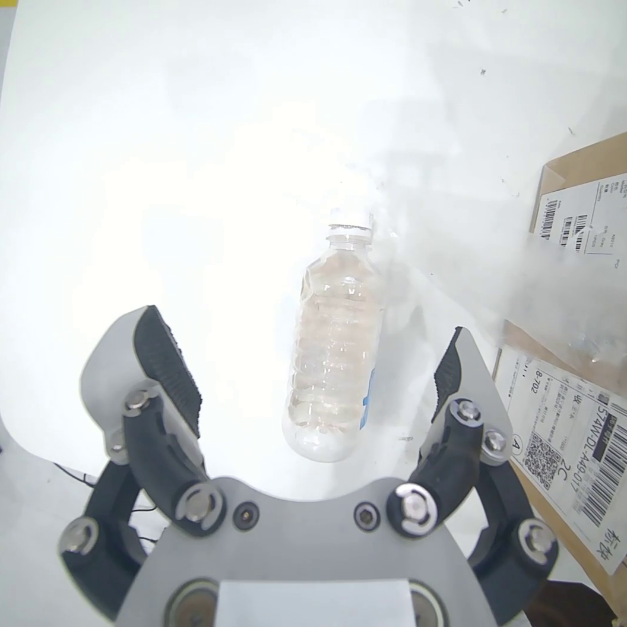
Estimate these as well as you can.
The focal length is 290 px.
How long does the bottle measure from end to end? Roughly is fine. Answer: 176 millimeters
To pick up the bottle, how wide is it across? Roughly is fine. Answer: 56 millimeters
Find the depth of the bottle. Roughly is fine. Answer: 180 millimeters
